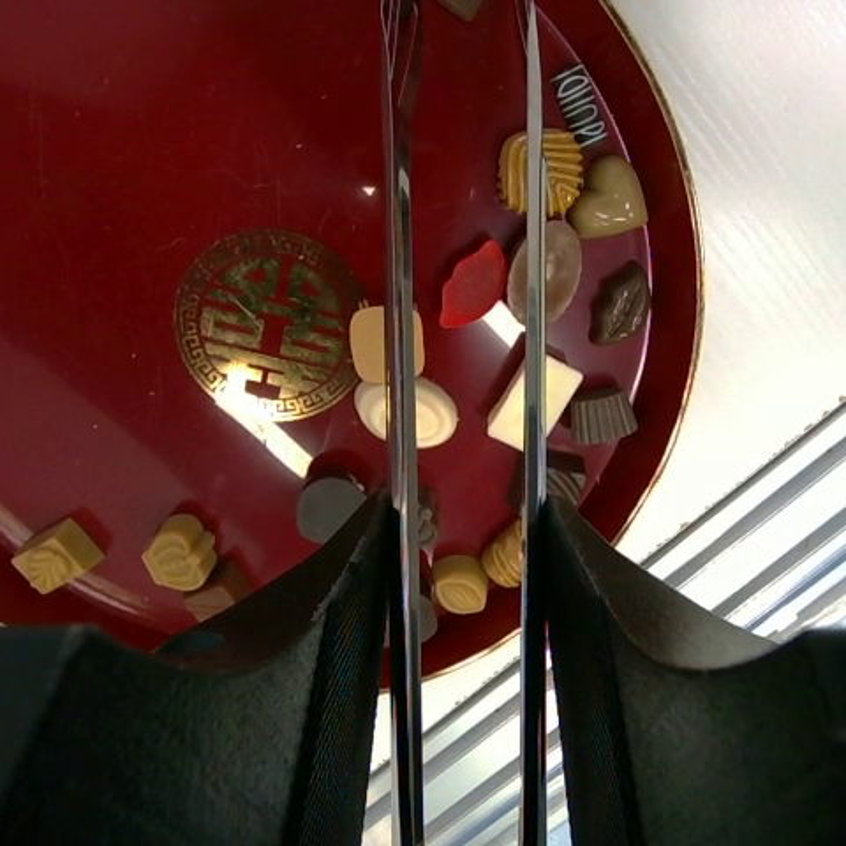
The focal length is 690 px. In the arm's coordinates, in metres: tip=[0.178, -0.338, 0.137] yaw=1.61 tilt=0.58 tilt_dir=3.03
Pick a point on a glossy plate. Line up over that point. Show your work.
Glossy plate: at (133, 159)
Spot straight below the gripper: (438, 382)
Gap right in the picture ≈ -0.100 m
Gap up in the picture ≈ 0.079 m
Picture right, in the arm's axes = (cos(yaw), sin(yaw)) = (cos(1.61), sin(1.61)) = (-0.039, 0.999)
Picture up, in the arm's axes = (-sin(yaw), cos(yaw)) = (-0.999, -0.039)
Move = gap right · picture right + gap up · picture up = -0.100 · (-0.039, 0.999) + 0.079 · (-0.999, -0.039) = (-0.075, -0.103) m
New position = tip + move = (0.178, -0.338) + (-0.075, -0.103) = (0.103, -0.441) m
Distance to move = √((-0.075)² + (-0.103)²) = 0.127 m
Already lined up (within 0.02 m)? 0.127 ≥ 0.02, so no
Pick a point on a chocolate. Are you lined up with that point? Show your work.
Chocolate: at (623, 307)
Spot straight below the gripper: (438, 382)
Gap right in the picture ≈ 0.066 m
Gap up in the picture ≈ 0.028 m
Picture right, in the arm's axes = (cos(yaw), sin(yaw)) = (cos(1.61), sin(1.61)) = (-0.039, 0.999)
Picture up, in the arm's axes = (-sin(yaw), cos(yaw)) = (-0.999, -0.039)
Move = gap right · picture right + gap up · picture up = 0.066 · (-0.039, 0.999) + 0.028 · (-0.999, -0.039) = (-0.031, 0.065) m
New position = tip + move = (0.178, -0.338) + (-0.031, 0.065) = (0.147, -0.273) m
Distance to move = √((-0.031)² + 0.065²) = 0.072 m
Lined up (within 0.02 m)? 0.072 ≥ 0.02, so no
